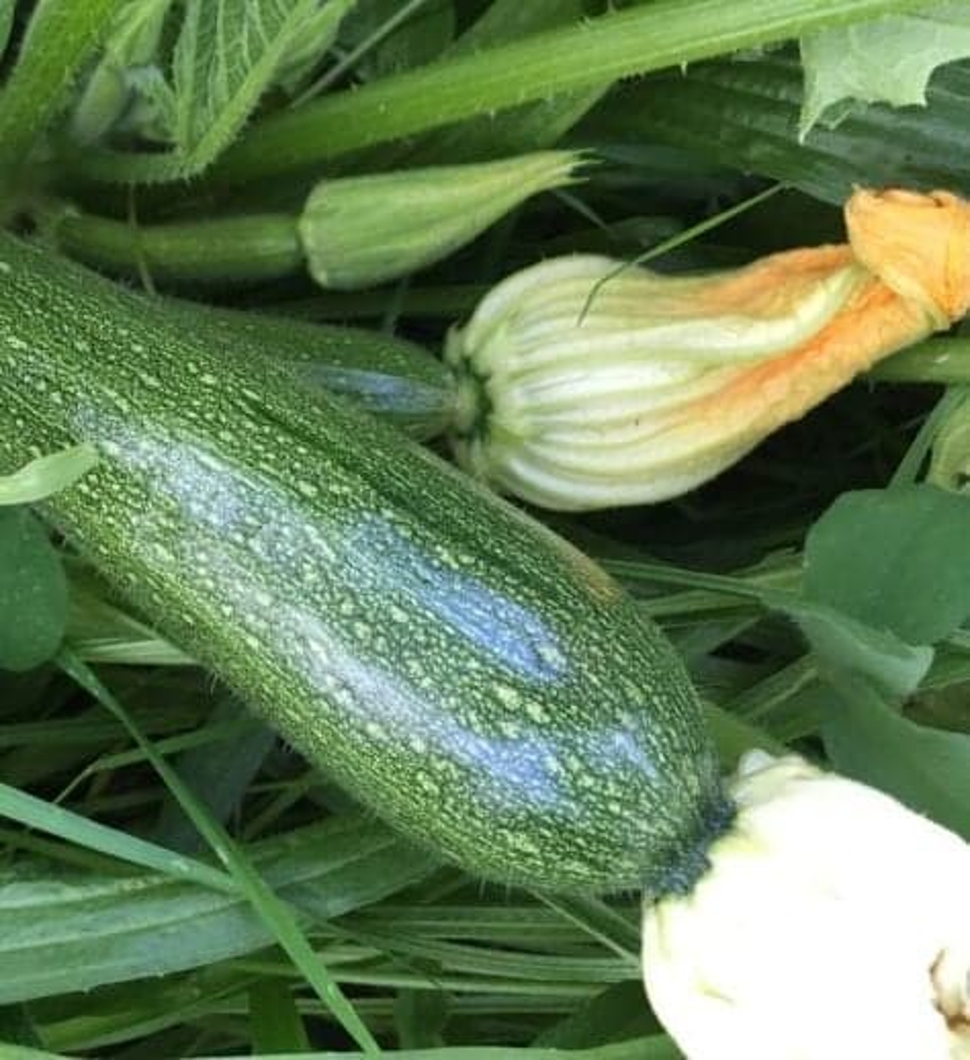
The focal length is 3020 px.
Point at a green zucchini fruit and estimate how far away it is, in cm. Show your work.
Pixel: (336, 363)
Edge pixels: (158, 301), (453, 404)
Size in the image = sqrt((453 - 158)**2 + (404 - 301)**2) = 312 px
Real size ~ 7.7 cm
Depth = focal length * real size / size in the image = 3020 * 7.7 / 312 = 74.5 cm
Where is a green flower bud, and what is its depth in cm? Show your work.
Pixel: (416, 213)
Edge pixels: (305, 250), (582, 160)
Size in the image = sqrt((582 - 305)**2 + (250 - 160)**2) = 291 px
Real size ~ 7.1 cm
Depth = focal length * real size / size in the image = 3020 * 7.1 / 291 = 73.7 cm
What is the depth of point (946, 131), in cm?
76.3
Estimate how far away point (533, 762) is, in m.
0.661
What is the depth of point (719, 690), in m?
0.779
